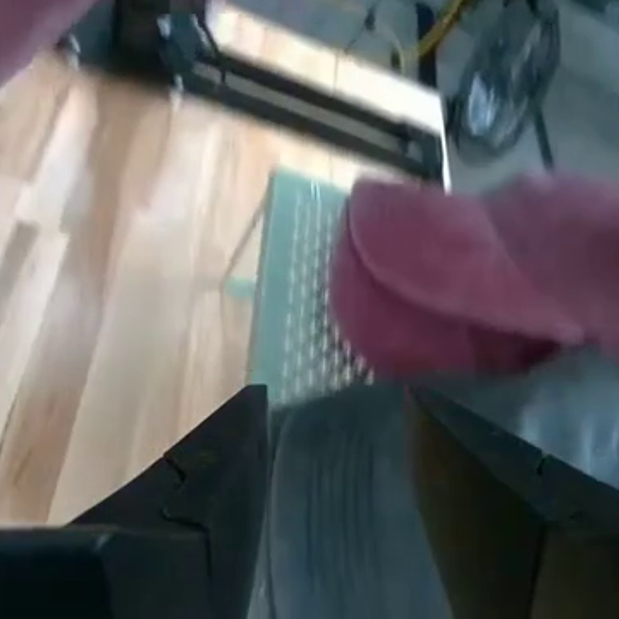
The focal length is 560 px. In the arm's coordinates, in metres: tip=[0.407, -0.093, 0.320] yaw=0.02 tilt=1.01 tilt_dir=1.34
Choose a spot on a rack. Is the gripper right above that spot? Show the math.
Rack: pixel (306, 310)
Going straight down, the gripper lands at: (123, 601)
Gap right in the image ≈ 0.064 m
Gap up in the image ≈ 0.144 m
Image right, in the arm's axes = (cos(yaw), sin(yaw)) = (cos(0.02), sin(0.02)) = (1.000, 0.020)
Image up, in the arm's axes = (-sin(yaw), cos(yaw)) = (-0.020, 1.000)
Move = gap right * image right + gap up * image up = 0.064 * (1.000, 0.020) + 0.144 * (-0.020, 1.000) = (0.061, 0.145) m
Goal = tip + move = (0.407, -0.093) + (0.061, 0.145) = (0.468, 0.052) m
Length of the move = sqrt(0.061^2 + 0.145^2) = 0.157 m
Lined up (within 0.02 m)? 0.157 >= 0.02, so no
